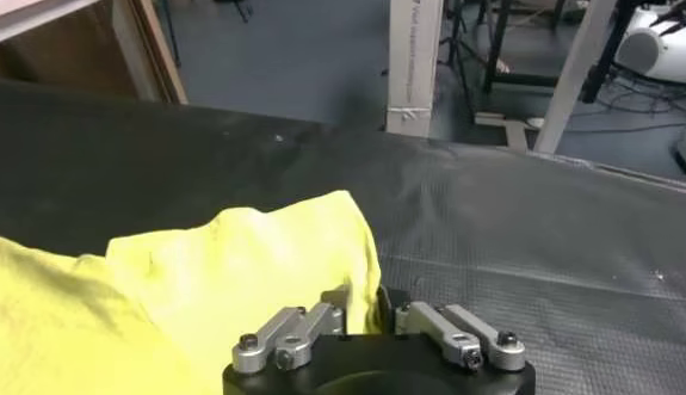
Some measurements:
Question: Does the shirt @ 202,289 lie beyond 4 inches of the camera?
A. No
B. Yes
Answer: B. Yes

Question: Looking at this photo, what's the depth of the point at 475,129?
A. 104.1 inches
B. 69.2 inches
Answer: B. 69.2 inches

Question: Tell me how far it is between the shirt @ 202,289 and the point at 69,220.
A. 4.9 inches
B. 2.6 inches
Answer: A. 4.9 inches

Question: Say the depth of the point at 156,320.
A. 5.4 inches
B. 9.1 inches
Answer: B. 9.1 inches

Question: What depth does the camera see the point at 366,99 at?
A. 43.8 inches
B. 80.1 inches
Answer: B. 80.1 inches

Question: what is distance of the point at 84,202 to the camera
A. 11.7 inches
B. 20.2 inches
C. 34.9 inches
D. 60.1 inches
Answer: A. 11.7 inches

